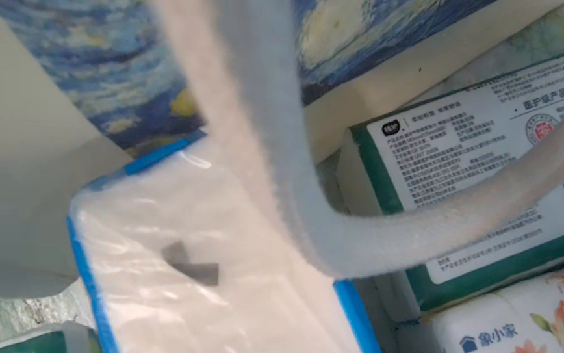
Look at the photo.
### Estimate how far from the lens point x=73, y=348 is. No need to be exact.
Depth: 19 centimeters.

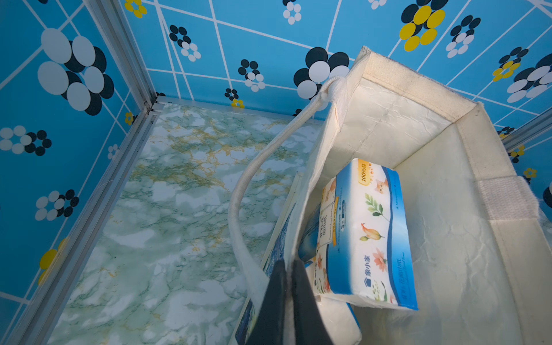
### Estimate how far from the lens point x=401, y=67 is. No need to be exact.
Depth: 21 centimeters.

